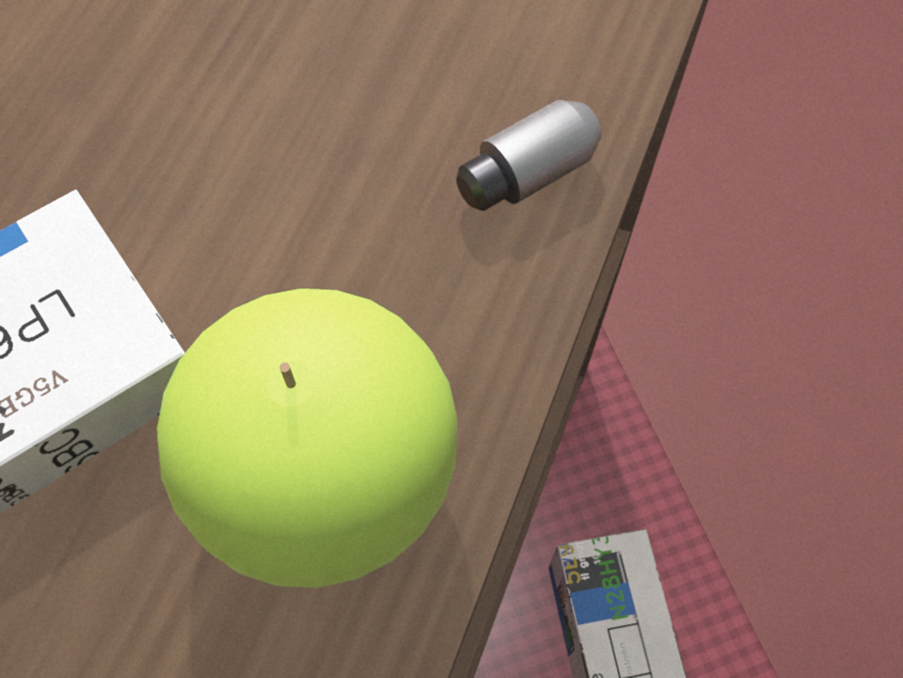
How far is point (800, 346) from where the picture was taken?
1.583 m

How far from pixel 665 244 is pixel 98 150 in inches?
55.25

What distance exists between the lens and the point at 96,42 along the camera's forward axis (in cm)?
37.5

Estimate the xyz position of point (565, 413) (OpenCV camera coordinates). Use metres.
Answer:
(0.095, 0.062, 0.810)

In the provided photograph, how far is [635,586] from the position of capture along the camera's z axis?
27.15 inches

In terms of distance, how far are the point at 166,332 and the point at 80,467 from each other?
52 millimetres

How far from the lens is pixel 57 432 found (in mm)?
280

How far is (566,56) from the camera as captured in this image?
37.2 cm

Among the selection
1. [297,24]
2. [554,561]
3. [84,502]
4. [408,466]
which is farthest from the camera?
[554,561]

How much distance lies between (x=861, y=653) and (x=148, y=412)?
52.75 inches

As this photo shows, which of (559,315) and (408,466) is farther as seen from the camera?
(559,315)

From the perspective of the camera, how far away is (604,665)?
667 mm

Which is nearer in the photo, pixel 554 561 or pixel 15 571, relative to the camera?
pixel 15 571

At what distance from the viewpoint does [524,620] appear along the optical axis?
755 mm

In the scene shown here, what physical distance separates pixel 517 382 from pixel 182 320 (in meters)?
0.113

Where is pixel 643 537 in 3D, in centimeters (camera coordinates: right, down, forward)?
(13.9, 14.3, 70.4)

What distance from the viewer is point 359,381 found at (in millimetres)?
237

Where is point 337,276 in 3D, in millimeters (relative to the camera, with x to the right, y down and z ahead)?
(-39, -21, 332)

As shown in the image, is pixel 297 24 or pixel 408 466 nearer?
pixel 408 466

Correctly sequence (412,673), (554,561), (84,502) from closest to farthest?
(412,673)
(84,502)
(554,561)

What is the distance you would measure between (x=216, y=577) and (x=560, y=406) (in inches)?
12.05

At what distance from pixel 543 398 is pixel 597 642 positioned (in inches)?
16.30

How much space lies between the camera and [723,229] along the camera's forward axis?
66.01 inches
